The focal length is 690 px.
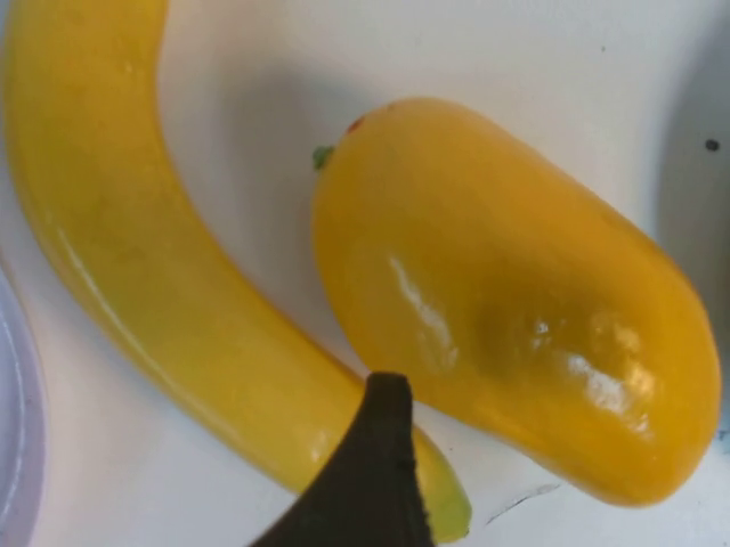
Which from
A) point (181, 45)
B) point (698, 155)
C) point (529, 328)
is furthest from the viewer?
point (698, 155)

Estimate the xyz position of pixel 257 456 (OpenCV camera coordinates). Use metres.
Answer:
(-0.026, 0.042, 0.172)

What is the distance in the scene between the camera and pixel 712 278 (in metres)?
0.231

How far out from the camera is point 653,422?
14.4 cm

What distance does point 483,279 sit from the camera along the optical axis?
0.143 metres

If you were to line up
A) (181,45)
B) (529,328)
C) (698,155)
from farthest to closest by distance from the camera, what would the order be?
(698,155) > (181,45) > (529,328)

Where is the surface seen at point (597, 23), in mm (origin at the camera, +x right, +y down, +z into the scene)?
(72, -81, 214)

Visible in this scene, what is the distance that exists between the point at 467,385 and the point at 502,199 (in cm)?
4.1

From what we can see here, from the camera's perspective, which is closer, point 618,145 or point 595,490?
point 595,490

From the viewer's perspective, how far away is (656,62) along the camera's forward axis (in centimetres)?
21.6

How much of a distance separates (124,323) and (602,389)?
0.346 feet

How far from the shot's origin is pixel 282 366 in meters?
0.169

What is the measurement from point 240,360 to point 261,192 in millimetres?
52

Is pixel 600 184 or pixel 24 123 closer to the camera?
pixel 24 123

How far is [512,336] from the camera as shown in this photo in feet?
0.469

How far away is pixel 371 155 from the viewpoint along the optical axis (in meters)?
0.152

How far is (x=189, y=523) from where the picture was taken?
0.659 feet

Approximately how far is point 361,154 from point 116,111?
55 millimetres

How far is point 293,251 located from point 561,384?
8.6 cm

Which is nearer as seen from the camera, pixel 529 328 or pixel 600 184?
pixel 529 328

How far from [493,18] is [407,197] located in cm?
9.1

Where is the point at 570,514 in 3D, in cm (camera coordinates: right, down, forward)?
(7.2, 7.7, 23.8)

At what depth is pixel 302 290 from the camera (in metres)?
0.199
